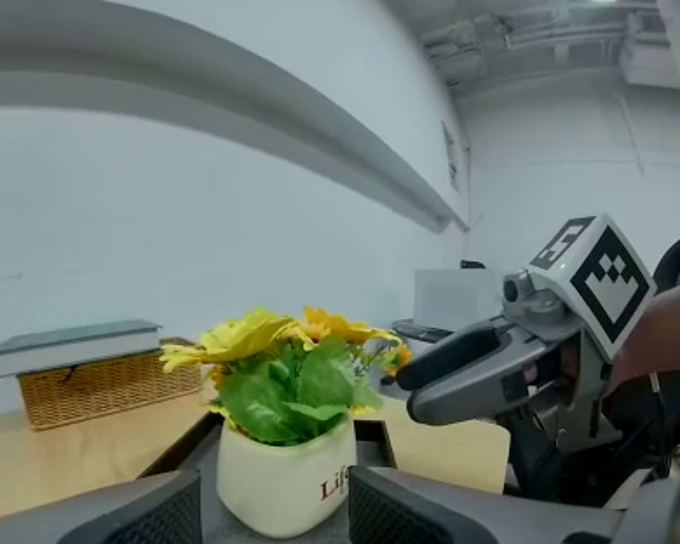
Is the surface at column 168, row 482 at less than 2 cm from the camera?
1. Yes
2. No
2. No

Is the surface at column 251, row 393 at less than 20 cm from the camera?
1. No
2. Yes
2. Yes

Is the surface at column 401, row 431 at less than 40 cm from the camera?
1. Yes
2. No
1. Yes

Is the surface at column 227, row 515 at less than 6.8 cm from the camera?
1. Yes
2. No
2. No

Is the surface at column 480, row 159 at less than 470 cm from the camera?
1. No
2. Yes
2. Yes

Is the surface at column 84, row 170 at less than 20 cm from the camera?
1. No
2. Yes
1. No

